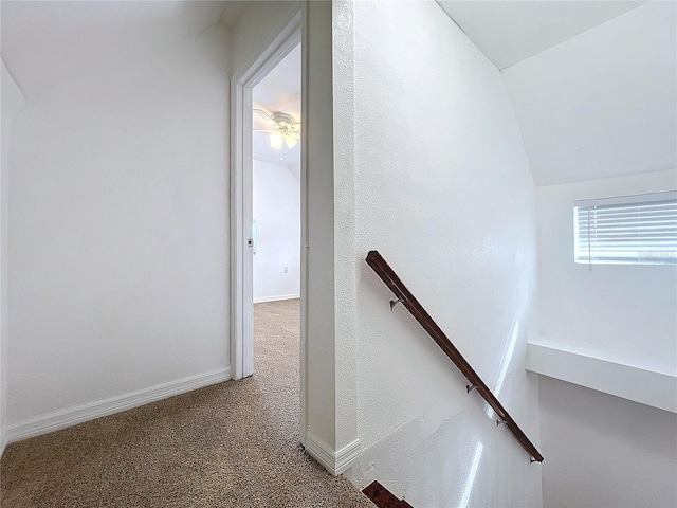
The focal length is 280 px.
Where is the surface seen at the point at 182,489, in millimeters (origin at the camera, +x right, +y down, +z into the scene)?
(-567, 855, 1004)

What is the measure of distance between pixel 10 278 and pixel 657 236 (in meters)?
4.29

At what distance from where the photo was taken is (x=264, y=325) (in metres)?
3.47

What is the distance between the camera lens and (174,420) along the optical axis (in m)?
1.41

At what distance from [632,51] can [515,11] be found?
0.85 metres

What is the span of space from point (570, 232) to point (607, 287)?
59cm

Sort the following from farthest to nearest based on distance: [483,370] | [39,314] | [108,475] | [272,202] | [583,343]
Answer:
[272,202] > [583,343] > [483,370] > [39,314] > [108,475]

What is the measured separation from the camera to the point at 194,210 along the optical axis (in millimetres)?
1771

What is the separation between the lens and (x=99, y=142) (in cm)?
144

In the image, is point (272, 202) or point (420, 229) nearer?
point (420, 229)

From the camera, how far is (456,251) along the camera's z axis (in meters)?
1.80

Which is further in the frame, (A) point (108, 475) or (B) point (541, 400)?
(B) point (541, 400)

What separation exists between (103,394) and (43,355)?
33 centimetres

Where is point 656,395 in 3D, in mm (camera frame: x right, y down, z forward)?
(2457, 1091, 2135)

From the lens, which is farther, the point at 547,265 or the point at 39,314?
the point at 547,265

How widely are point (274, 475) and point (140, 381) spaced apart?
3.30 feet

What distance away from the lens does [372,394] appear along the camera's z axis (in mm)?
1272

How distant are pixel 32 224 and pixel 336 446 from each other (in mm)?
1659

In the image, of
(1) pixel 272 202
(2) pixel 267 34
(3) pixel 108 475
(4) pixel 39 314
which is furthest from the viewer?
(1) pixel 272 202

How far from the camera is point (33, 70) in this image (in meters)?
1.19

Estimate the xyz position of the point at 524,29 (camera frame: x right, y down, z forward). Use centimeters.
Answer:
(128, -155, 191)

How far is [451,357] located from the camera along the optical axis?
5.21 ft

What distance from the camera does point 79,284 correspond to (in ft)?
4.53
